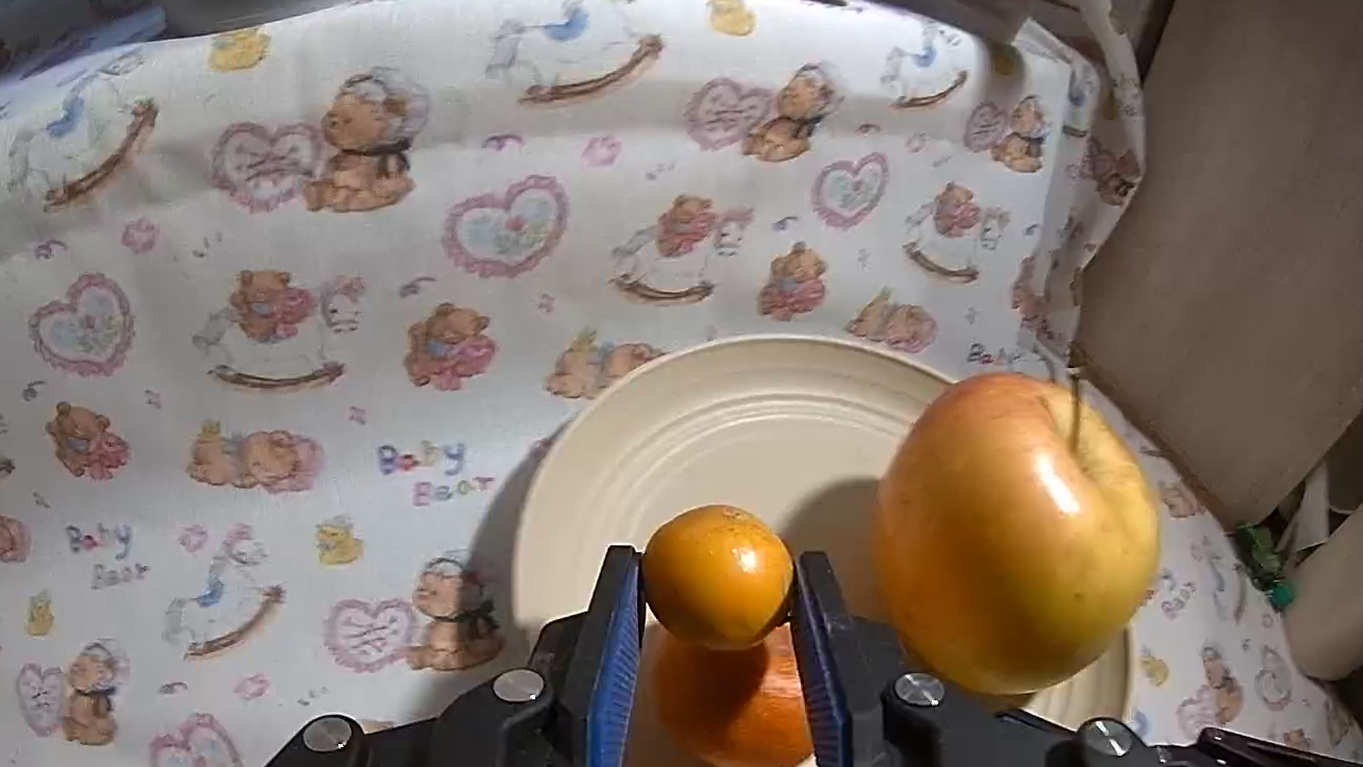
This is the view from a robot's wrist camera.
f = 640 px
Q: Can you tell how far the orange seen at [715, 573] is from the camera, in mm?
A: 108 mm
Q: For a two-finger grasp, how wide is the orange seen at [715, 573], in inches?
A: 1.1 in
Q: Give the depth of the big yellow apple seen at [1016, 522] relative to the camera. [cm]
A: 13.4 cm
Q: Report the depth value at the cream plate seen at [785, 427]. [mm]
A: 231 mm
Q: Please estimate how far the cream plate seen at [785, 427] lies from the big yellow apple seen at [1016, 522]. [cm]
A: 10.8 cm
